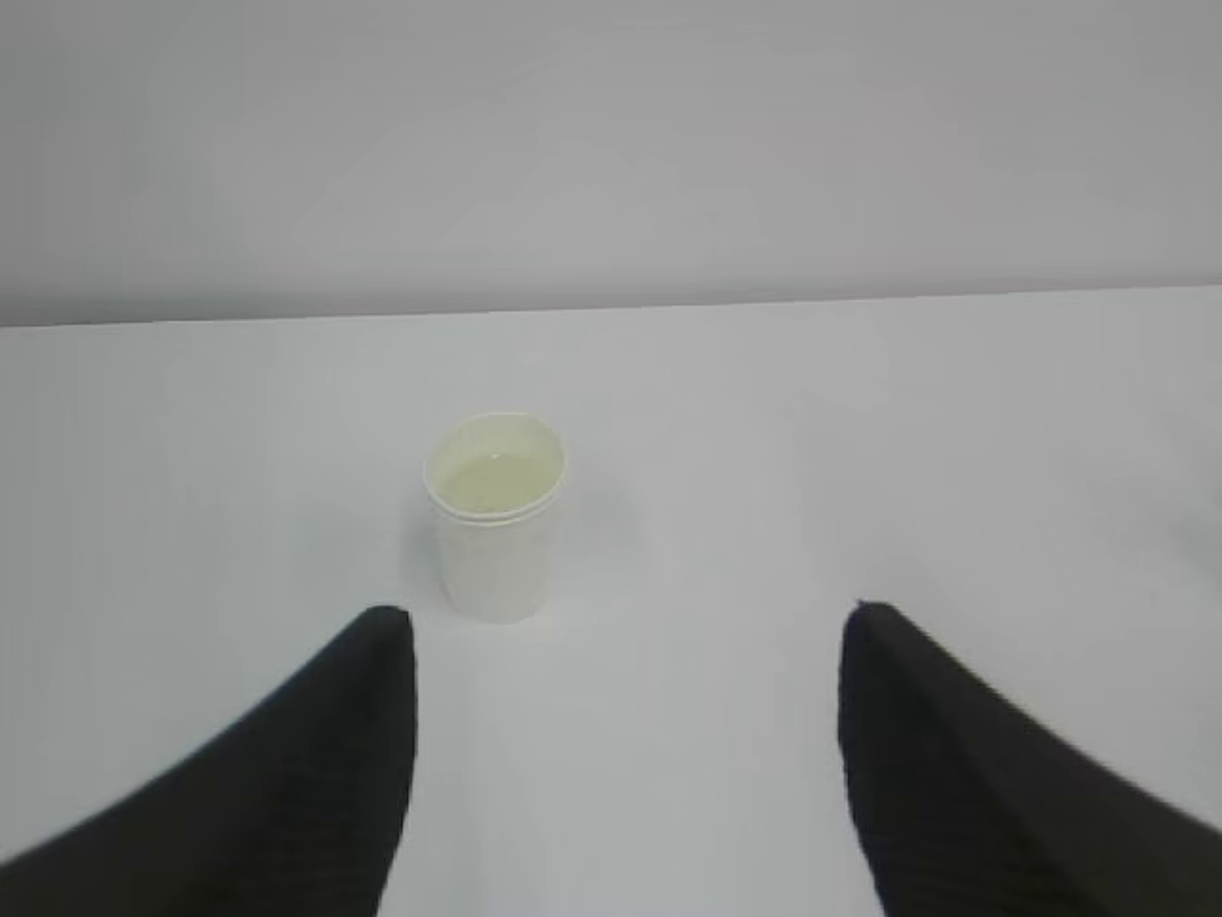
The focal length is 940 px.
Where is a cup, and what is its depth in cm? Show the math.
Pixel: (493, 476)
Edge pixels: (495, 413), (495, 621)
Span in the image = 621 - 413 = 208 px
Physical span ≈ 9.6 cm
Distance = focal length * physical span / span in the image = 940 * 9.6 / 208 = 43.4 cm
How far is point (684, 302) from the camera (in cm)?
74.5
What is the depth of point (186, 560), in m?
0.465
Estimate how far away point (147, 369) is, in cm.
59.0
